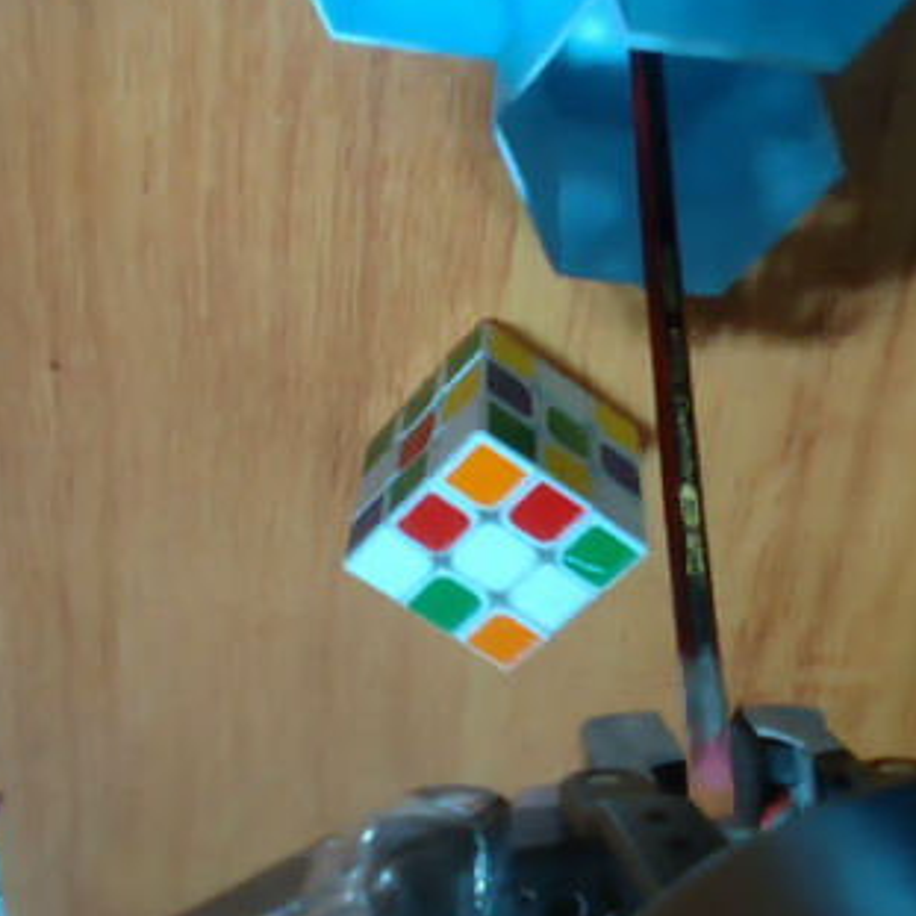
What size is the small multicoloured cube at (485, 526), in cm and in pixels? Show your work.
Actual size ≈ 7.3 cm
Edges: (422, 613), (585, 393)
Size in the image = √((585 - 422)² + (613 - 393)²) = 274 px
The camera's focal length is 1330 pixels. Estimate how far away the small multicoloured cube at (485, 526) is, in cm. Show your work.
Distance = focal length · actual size / size in the image = 1330 · 7.3 / 274 = 35.4 cm
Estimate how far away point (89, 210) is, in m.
0.341
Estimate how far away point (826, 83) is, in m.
0.312
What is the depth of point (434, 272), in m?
0.346
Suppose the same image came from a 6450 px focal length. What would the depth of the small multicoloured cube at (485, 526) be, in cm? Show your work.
Distance = focal length · actual size / size in the image = 6450 · 7.3 / 274 = 171.8 cm
